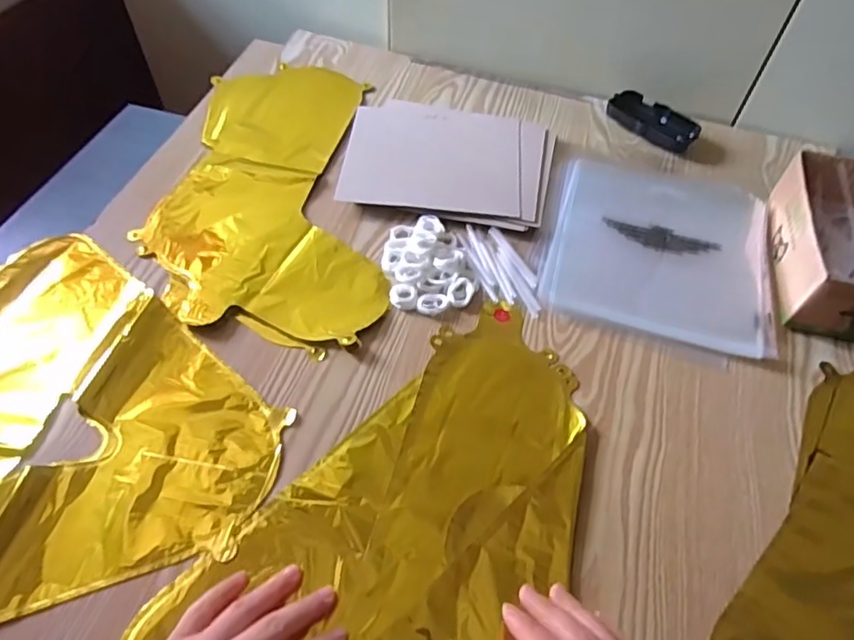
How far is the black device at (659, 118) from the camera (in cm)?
69.4
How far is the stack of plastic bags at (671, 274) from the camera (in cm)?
57.9
